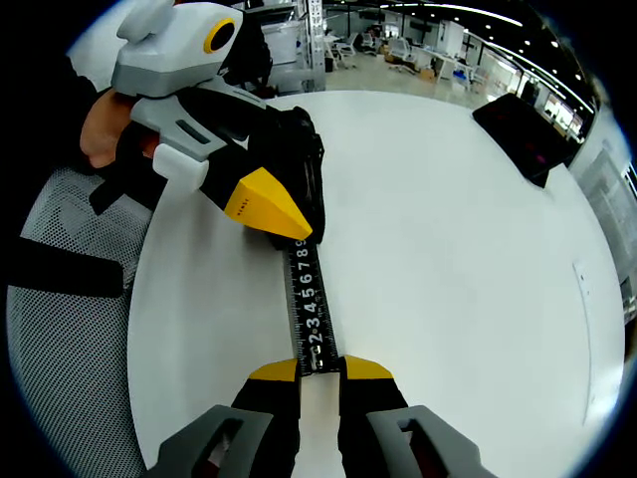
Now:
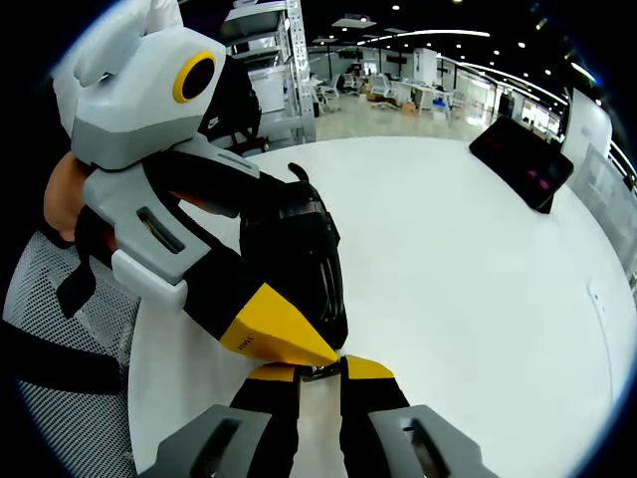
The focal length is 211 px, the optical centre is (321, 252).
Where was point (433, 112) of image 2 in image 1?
[452, 82]
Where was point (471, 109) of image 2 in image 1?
[493, 87]
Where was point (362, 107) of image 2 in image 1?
[379, 66]
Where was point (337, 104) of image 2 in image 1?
[353, 61]
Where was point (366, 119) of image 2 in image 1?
[381, 78]
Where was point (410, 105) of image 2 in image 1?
[429, 71]
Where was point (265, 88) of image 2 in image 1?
[278, 41]
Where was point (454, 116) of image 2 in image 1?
[473, 90]
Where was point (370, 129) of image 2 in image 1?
[384, 89]
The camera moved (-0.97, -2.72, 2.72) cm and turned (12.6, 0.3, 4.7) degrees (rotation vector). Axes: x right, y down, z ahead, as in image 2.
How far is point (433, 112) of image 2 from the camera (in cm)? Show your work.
Same point in image 1: (452, 82)
Lens distortion: too large to triangulate
Estimated depth ≈ 303.7 cm
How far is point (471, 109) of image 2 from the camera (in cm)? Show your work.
Same point in image 1: (493, 87)
Lens distortion: too large to triangulate
Estimated depth ≈ 284.6 cm
